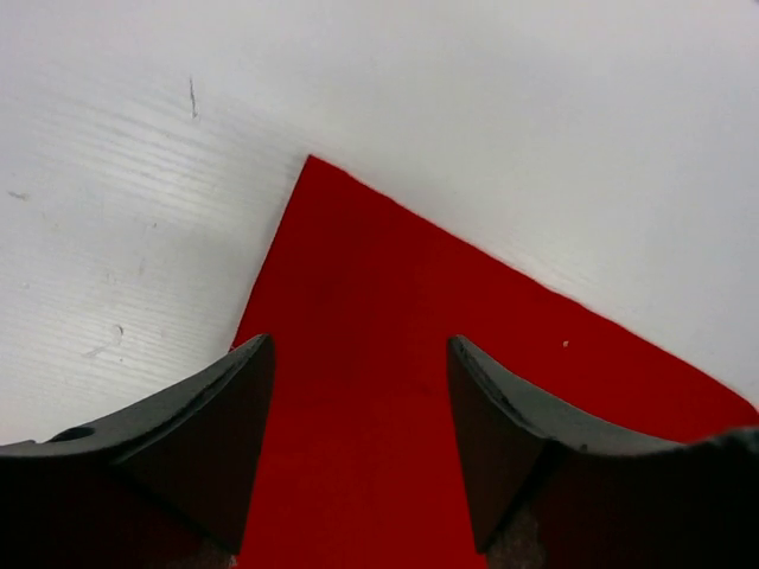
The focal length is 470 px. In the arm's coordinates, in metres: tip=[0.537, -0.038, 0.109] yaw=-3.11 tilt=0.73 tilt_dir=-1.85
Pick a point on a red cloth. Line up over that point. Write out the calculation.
Red cloth: at (364, 287)
Spot straight below the gripper: (320, 287)
Offset right in the image ≈ 0.024 m
Offset up in the image ≈ -0.001 m
Image right, in the arm's axes = (cos(yaw), sin(yaw)) = (cos(-3.11), sin(-3.11)) = (-1.000, -0.032)
Image up, in the arm's axes = (-sin(yaw), cos(yaw)) = (0.032, -1.000)
Move = offset right * image right + offset up * image up = 0.024 * (-1.000, -0.032) + (-0.001) * (0.032, -1.000) = (-0.024, 0.000) m
New position = tip + move = (0.537, -0.038) + (-0.024, 0.000) = (0.513, -0.038) m
Length of the move = sqrt((-0.024)^2 + 0.000^2) = 0.024 m
Lined up before the move (within 0.02 m)? 0.024 >= 0.02, so no
